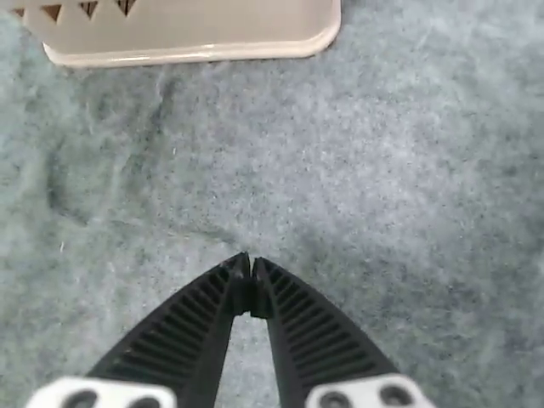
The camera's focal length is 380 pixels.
### Determine whether the spot at pixel (x=112, y=328) or the spot at pixel (x=348, y=323) is closer to the camera.
The spot at pixel (x=348, y=323)

### In this picture, how far from the camera is the spot at pixel (x=307, y=336) (cm)?
9.4 centimeters

### Now determine: the spot at pixel (x=416, y=245) or the spot at pixel (x=54, y=194), which is farther from the camera?
The spot at pixel (x=54, y=194)

### whether the spot at pixel (x=116, y=372) is farther from the viewer than the spot at pixel (x=432, y=78)
True or false?
False

